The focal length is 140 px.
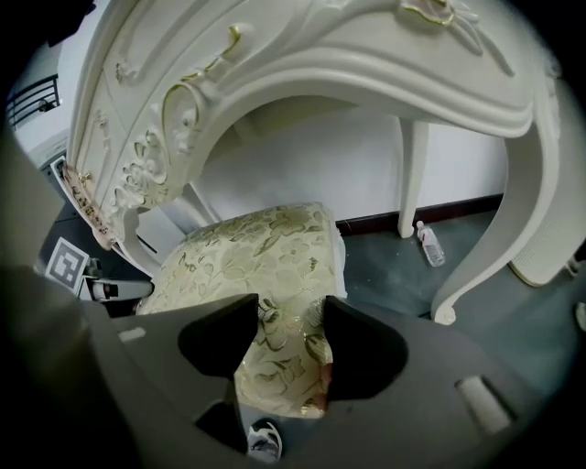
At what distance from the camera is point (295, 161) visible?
0.456 meters

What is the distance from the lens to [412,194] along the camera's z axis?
1.204 ft

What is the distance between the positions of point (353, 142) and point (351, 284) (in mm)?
496

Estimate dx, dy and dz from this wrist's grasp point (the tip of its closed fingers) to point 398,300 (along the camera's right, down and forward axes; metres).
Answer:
(0.364, 0.185, 0.271)

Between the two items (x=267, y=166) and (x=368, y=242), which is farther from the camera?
(x=368, y=242)

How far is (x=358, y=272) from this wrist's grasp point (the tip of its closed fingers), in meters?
0.493

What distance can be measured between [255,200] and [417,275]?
2.401 feet

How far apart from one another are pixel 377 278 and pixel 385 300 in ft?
0.302

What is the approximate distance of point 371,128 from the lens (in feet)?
1.088

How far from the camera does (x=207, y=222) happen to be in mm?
636

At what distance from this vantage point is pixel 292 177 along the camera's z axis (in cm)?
49.9

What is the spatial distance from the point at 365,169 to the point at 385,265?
0.373 metres

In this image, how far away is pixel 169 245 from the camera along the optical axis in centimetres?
57.9

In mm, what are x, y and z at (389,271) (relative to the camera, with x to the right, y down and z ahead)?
(368, 156, 462)

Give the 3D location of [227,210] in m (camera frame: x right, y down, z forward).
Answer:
(-0.335, -0.106, 0.662)

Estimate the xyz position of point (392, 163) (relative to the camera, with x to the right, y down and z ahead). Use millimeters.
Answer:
(336, -231, 389)

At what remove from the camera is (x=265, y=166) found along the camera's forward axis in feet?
1.583

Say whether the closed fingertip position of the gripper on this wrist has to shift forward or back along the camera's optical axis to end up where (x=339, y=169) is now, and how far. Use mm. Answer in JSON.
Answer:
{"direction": "forward", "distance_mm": 344}

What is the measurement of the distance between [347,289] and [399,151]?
1.693 feet

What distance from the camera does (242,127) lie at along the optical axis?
38.2 centimetres

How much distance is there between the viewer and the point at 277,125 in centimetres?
37.0

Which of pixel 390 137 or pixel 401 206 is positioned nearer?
pixel 390 137

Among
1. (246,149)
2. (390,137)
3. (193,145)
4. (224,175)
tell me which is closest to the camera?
(193,145)

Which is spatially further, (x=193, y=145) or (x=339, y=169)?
(x=339, y=169)

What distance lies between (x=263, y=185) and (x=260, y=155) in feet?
0.402

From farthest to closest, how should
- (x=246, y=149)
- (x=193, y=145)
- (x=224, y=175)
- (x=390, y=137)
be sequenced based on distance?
(x=224, y=175) → (x=246, y=149) → (x=390, y=137) → (x=193, y=145)

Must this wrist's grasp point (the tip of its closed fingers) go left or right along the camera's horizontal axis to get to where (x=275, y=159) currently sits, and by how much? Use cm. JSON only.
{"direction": "left", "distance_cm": 5.9}
